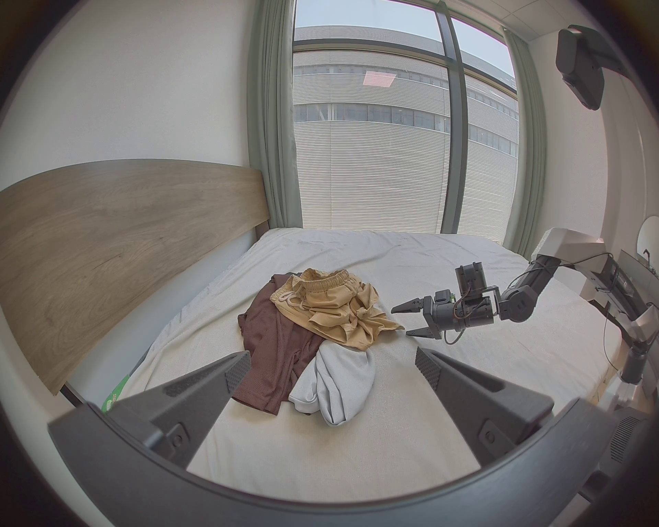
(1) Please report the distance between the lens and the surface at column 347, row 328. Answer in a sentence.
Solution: The distance between the lens and the surface at column 347, row 328 is 38.0 cm.
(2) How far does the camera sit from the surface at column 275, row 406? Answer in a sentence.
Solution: The z-distance from the camera to the surface at column 275, row 406 is 24.4 cm.
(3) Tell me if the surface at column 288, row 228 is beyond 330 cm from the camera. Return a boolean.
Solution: False
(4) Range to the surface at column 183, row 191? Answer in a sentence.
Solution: From the lens, the surface at column 183, row 191 is about 51.1 cm away.
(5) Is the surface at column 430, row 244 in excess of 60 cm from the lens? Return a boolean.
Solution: True
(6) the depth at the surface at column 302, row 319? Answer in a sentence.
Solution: The z-distance from the camera to the surface at column 302, row 319 is 40.5 cm.
